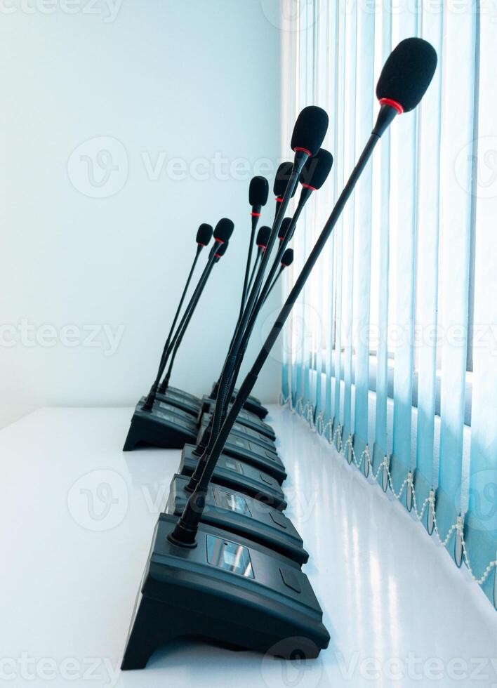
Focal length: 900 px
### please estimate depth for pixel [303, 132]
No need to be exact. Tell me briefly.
27in or so.

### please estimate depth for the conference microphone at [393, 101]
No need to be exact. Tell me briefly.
23in or so.

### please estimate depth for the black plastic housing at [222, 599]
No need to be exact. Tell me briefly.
24in or so.

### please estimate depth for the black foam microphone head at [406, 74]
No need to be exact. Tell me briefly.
23in or so.

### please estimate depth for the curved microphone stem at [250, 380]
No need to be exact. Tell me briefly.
27in or so.

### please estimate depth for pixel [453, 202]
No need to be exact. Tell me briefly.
33in or so.

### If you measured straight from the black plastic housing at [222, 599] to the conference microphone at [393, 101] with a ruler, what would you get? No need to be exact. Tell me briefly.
They're about 14in apart.

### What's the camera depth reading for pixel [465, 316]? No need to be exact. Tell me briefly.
Somewhere near 32in.

